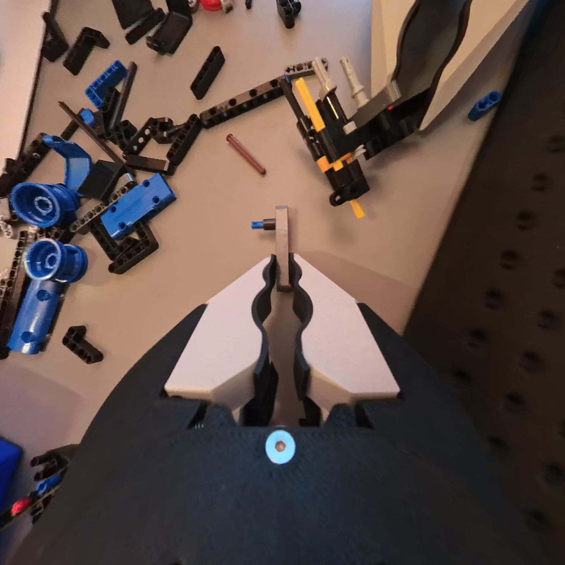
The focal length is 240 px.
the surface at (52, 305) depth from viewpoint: 0.179 meters
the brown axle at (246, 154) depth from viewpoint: 0.168 meters
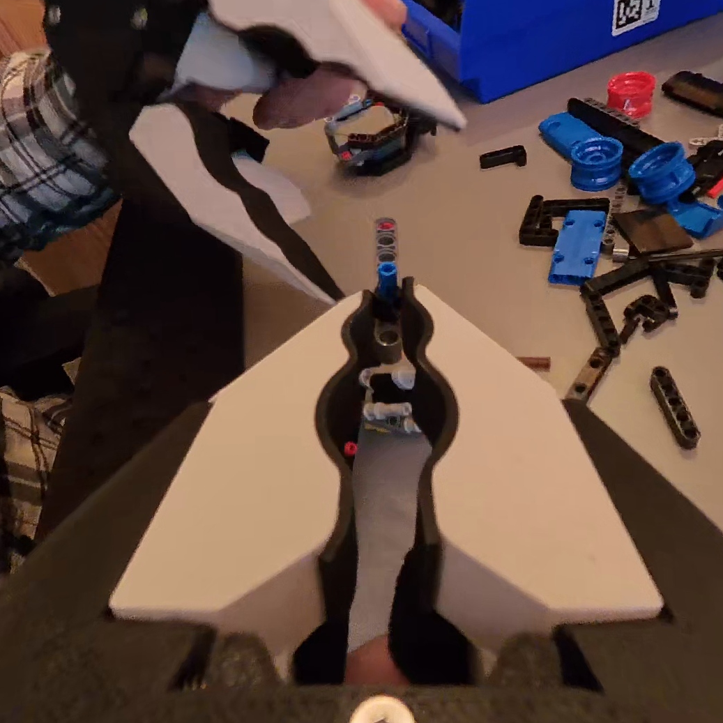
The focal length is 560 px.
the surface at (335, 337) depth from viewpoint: 0.111 meters
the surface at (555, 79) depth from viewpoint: 0.445 meters
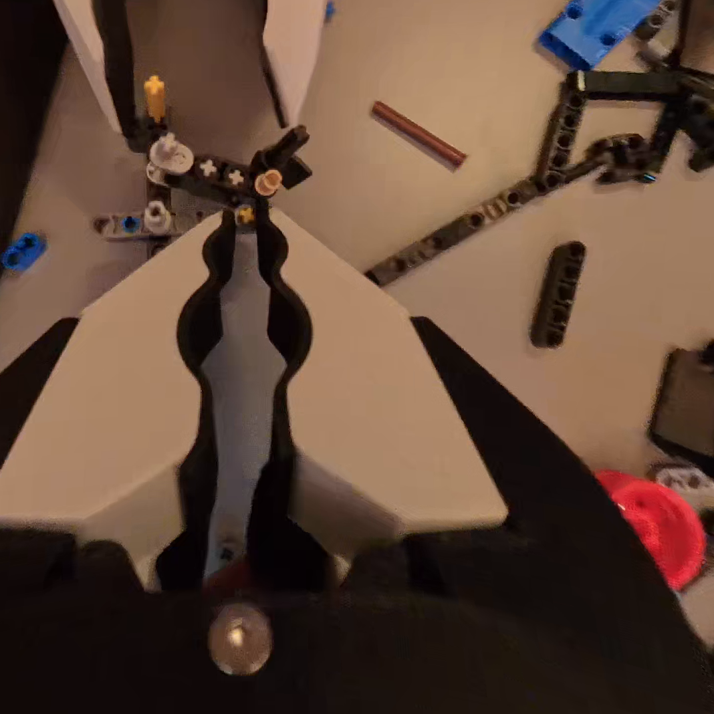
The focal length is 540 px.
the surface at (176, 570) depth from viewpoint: 0.189 meters
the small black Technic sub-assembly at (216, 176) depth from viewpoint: 0.135 meters
